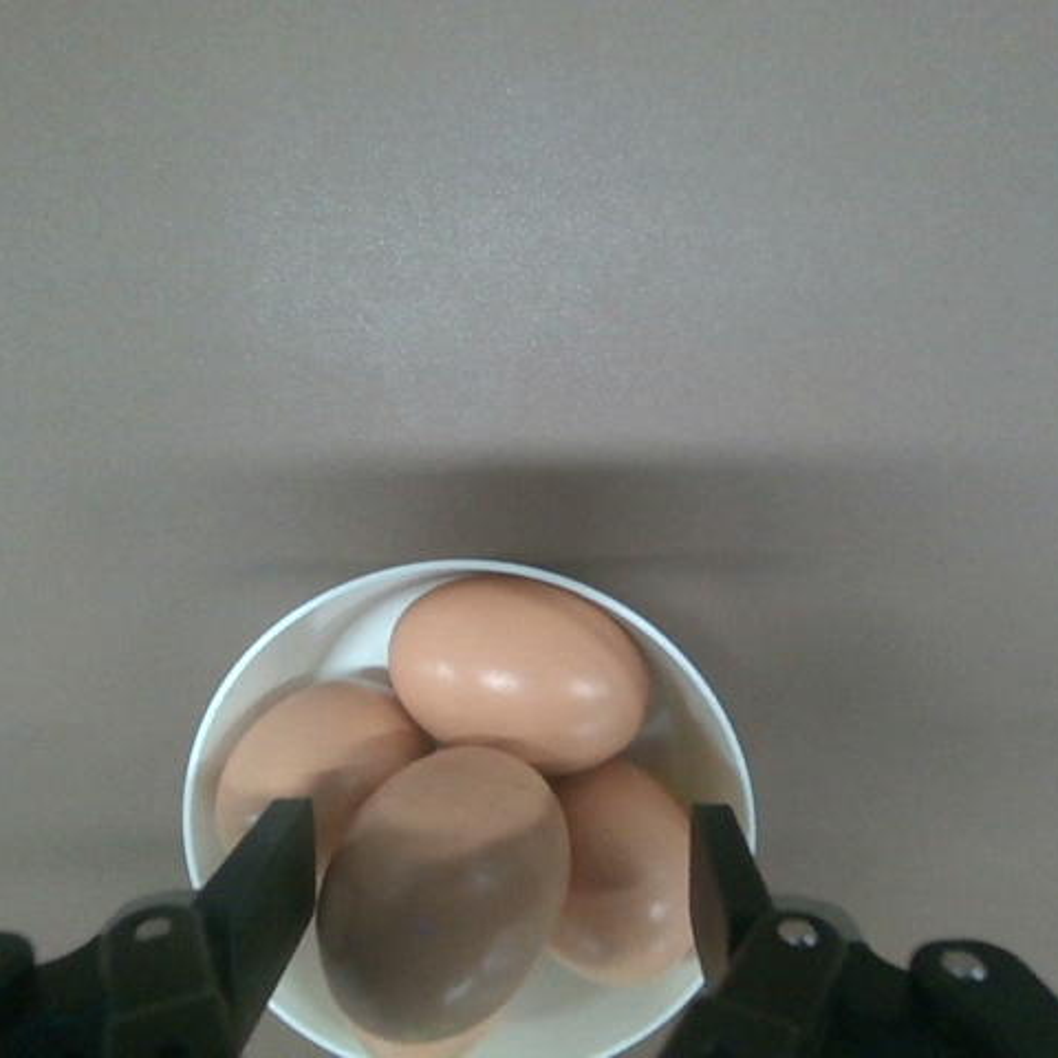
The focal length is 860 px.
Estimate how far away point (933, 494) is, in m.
0.207
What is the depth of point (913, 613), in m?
0.212
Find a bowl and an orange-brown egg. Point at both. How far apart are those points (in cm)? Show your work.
Bowl: at (563, 1015), depth ≈ 19.1 cm
Orange-brown egg: at (627, 924), depth ≈ 17.3 cm
Offset in the image plane ≈ 3.2 cm
Depth offset = 19.1 - 17.3 = 1.8 cm
Total distance = √(offset in the image plane² + depth offset²) = √(3.2² + 1.8²) = 3.7 cm
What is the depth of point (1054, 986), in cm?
22.9
